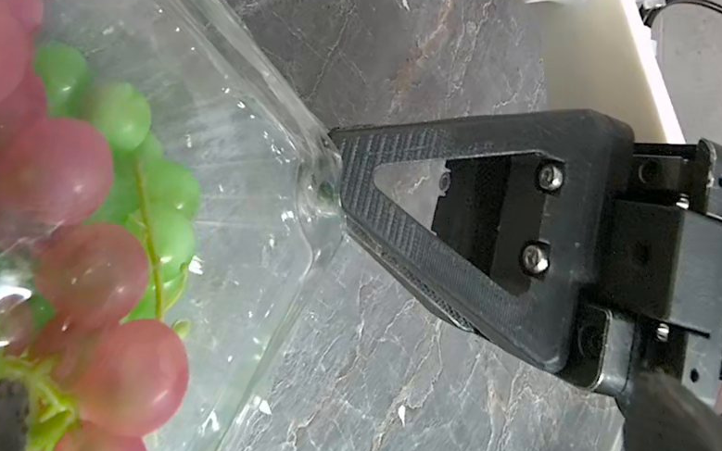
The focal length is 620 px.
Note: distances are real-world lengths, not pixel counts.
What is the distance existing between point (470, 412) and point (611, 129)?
0.645ft

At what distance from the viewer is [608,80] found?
0.185 metres

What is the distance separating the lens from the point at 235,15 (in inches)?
8.41

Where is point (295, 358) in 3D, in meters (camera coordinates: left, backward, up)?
(0.025, -0.245, -0.043)

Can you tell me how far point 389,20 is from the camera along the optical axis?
278 mm

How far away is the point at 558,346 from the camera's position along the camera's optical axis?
0.168m

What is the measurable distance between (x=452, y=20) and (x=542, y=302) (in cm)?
19.2

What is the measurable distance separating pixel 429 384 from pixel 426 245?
16.7 cm

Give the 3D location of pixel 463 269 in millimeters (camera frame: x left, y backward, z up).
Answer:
(-24, -154, -8)

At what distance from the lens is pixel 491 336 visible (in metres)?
0.164

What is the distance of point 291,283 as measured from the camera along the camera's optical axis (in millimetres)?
240

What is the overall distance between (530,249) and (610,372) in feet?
0.105

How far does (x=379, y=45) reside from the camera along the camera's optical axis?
10.75 inches

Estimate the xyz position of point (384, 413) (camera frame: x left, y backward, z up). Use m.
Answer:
(-0.009, -0.283, -0.069)

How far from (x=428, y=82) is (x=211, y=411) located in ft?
0.554

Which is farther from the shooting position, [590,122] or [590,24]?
[590,24]

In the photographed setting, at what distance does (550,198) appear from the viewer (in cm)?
16.3

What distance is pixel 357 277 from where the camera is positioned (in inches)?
10.55

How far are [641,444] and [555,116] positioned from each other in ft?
0.267
